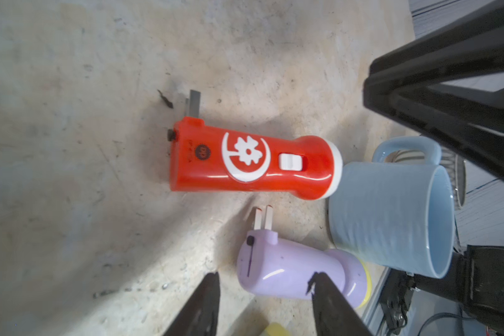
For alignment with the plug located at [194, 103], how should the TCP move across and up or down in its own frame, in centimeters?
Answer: 4.0 cm left, 5.9 cm up
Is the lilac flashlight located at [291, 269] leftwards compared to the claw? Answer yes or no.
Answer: no
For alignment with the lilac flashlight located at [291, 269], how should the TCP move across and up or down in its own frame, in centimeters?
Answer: 2.0 cm right, 3.3 cm down
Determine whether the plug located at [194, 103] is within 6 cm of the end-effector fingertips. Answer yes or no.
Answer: no
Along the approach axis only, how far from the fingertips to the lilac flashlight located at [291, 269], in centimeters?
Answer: ~2.9 cm
